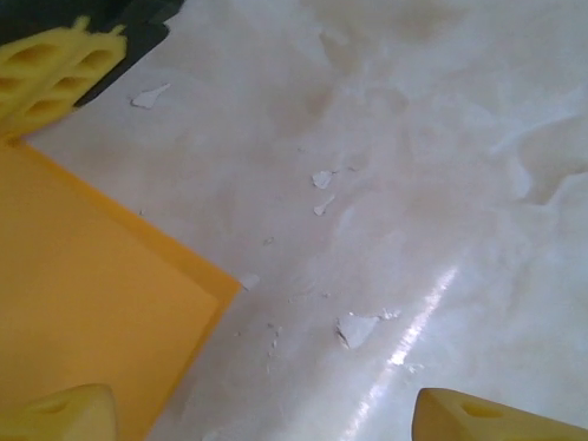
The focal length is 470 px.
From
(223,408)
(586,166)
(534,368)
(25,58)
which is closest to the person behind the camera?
(25,58)

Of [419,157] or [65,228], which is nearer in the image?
[65,228]

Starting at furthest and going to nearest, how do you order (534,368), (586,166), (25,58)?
(586,166)
(534,368)
(25,58)

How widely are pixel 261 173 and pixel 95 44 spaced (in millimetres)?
81

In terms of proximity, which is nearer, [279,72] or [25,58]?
[25,58]

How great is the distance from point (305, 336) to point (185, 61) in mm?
113

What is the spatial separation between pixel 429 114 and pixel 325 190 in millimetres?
55

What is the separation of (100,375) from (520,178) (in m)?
0.177

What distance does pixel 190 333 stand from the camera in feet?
0.516

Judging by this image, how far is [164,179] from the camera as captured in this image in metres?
0.168

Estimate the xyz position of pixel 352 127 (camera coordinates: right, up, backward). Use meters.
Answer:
(0.023, 0.036, -0.186)

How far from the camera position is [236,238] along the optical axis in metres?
0.168

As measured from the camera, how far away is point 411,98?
0.194 metres

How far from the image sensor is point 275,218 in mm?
173

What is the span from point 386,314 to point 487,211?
0.059 metres

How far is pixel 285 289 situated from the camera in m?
0.168

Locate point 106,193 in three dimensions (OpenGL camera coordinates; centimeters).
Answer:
(-6.7, 1.0, -16.3)

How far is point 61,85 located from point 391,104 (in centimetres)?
12.4

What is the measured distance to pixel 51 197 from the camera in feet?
0.519

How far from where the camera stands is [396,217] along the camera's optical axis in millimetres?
182

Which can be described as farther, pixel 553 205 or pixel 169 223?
pixel 553 205

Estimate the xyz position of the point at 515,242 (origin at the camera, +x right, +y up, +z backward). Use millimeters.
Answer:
(87, -9, -189)

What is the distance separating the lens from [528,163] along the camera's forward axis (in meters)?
0.198
